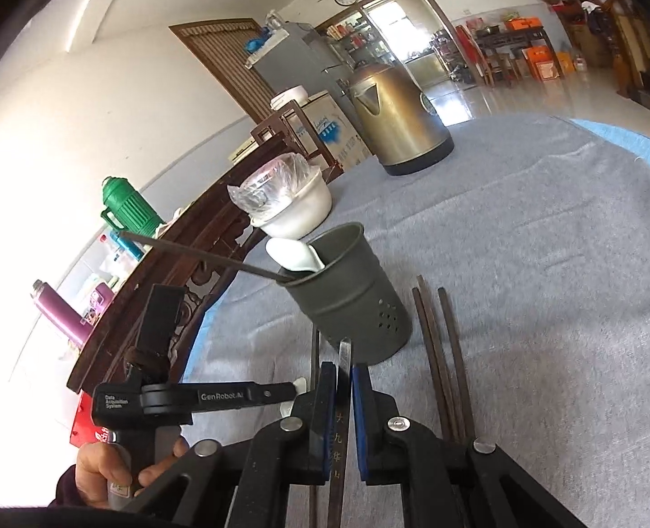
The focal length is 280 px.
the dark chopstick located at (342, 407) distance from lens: 102 mm
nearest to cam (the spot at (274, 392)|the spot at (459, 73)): The spot at (274, 392)
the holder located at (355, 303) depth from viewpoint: 202 mm
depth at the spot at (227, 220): 696 mm
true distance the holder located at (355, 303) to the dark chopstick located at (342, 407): 105 mm
